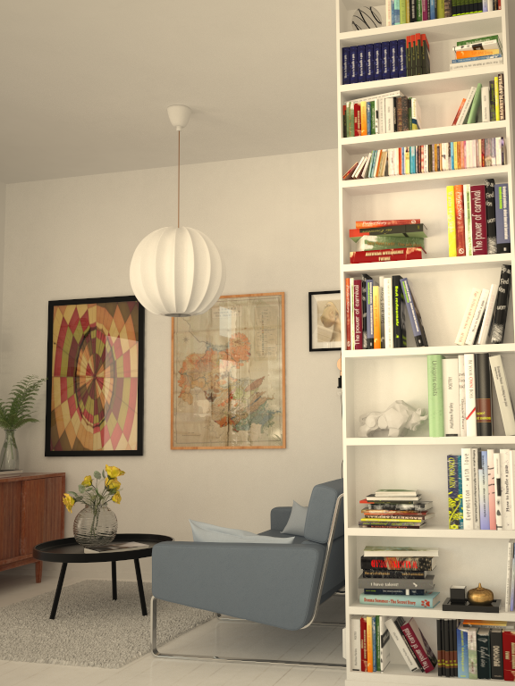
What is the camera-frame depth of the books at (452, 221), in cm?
330.8
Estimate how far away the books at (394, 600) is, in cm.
320.3
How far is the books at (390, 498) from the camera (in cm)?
324.0
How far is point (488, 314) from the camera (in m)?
3.176
